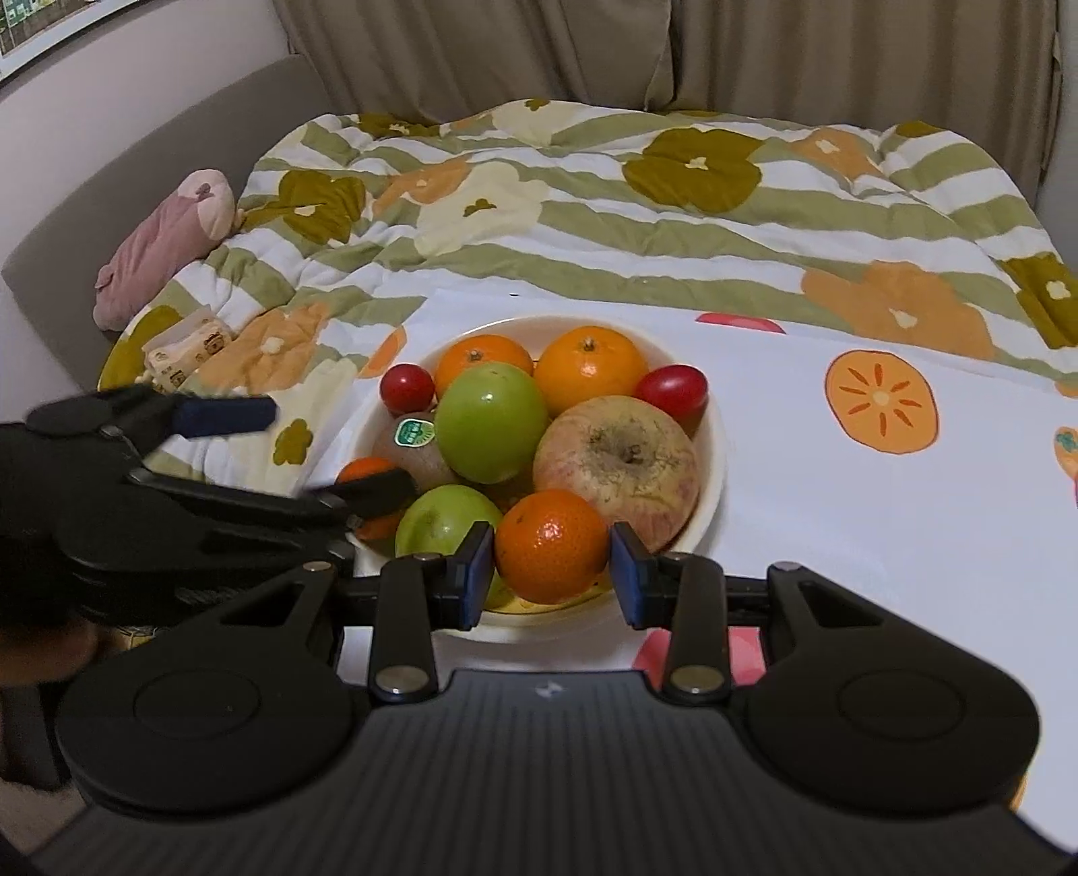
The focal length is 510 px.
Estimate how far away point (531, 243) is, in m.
0.748
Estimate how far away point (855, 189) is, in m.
0.729
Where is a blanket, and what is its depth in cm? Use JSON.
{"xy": [607, 223], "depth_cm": 74.5}
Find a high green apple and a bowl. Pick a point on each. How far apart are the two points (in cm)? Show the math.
High green apple: at (490, 422), depth ≈ 21.8 cm
Bowl: at (716, 445), depth ≈ 22.8 cm
Difference in the image plane ≈ 10.5 cm
Depth difference = 22.8 - 21.8 = 1.0 cm
Straight-line distance = √(difference in the image plane² + depth difference²) = √(10.5² + 1.0²) = 10.5 cm
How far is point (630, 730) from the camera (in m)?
0.048
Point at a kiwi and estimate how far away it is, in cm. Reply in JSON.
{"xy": [411, 449], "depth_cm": 24.4}
